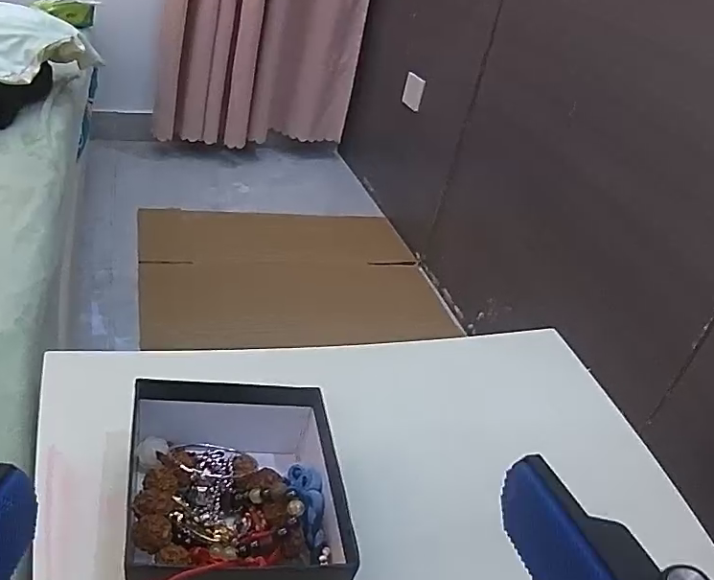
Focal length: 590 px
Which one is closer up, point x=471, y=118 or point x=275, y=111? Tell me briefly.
Closer: point x=471, y=118

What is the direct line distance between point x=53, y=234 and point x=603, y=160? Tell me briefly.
Roughly 83.7 centimetres.

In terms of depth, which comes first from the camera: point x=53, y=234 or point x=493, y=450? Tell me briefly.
Point x=493, y=450 is closer.

